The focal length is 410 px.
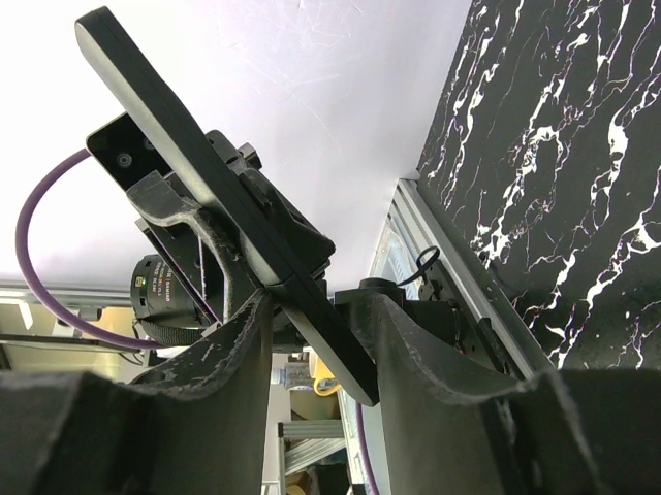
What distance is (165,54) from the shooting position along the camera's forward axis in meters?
0.54

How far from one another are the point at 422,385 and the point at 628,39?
352 millimetres

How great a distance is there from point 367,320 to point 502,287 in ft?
0.47

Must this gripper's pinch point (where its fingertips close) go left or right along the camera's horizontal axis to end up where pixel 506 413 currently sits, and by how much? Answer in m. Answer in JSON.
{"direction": "right", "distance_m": 0.020}

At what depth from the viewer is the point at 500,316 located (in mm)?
424

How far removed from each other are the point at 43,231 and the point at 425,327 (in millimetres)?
643

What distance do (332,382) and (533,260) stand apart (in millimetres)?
557

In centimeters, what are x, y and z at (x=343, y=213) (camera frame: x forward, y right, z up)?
(73.5, 1.6, 6.9)

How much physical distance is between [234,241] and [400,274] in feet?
1.85

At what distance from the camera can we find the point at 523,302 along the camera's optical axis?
38.5 centimetres

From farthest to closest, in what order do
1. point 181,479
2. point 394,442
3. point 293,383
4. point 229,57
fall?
point 293,383 > point 229,57 > point 394,442 > point 181,479

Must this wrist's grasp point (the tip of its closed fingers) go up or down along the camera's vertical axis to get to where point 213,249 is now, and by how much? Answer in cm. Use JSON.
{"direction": "up", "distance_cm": 2.0}

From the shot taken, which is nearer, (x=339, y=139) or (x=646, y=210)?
(x=646, y=210)

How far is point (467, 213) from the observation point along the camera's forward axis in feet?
1.61

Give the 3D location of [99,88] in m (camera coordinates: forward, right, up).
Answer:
(0.545, -0.320, 0.223)

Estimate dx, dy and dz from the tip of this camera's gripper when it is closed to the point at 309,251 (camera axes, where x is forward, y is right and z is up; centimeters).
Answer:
(2.7, -0.9, 2.0)

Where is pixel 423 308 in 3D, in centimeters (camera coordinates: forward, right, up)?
(46.3, 10.2, -6.5)

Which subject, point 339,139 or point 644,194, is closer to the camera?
point 644,194

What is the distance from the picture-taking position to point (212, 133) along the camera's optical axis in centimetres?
22.8

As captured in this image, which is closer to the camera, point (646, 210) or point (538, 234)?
point (646, 210)

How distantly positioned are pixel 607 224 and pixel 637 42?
0.13m

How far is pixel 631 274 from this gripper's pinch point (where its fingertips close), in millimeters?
246

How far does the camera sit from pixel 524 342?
1.260ft

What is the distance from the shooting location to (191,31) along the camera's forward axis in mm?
527

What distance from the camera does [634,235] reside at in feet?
0.91

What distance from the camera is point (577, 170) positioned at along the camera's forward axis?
0.33 meters

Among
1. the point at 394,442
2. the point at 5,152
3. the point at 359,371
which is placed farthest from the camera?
the point at 5,152
